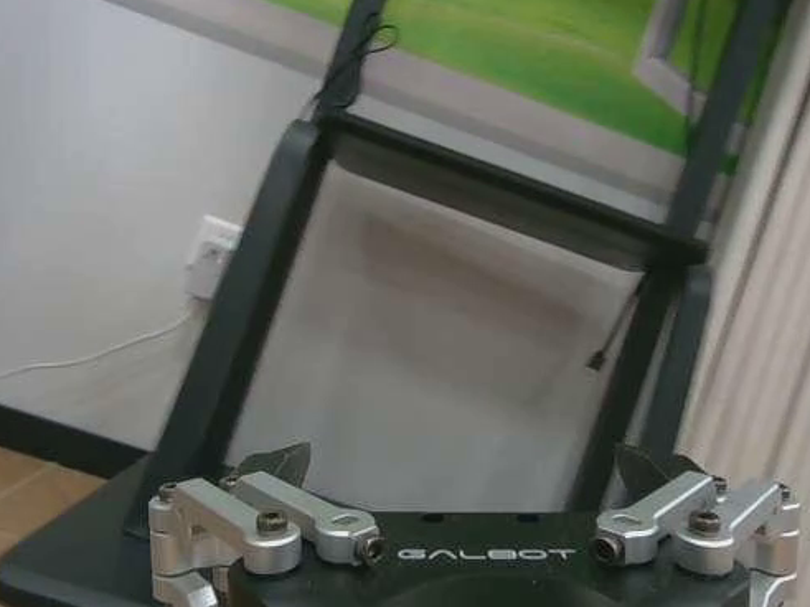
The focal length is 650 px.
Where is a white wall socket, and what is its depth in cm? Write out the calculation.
Pixel: (218, 236)
Edge pixels: (195, 295), (223, 222)
Size in pixels = sqrt((223 - 195)^2 + (295 - 222)^2) = 78 px
Actual size ≈ 12.0 cm
Depth = focal length * actual size / size in pixels = 650 * 12.0 / 78 = 100.0 cm
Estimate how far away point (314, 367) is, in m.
1.008
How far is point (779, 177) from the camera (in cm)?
93.3
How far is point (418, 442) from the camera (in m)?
1.027
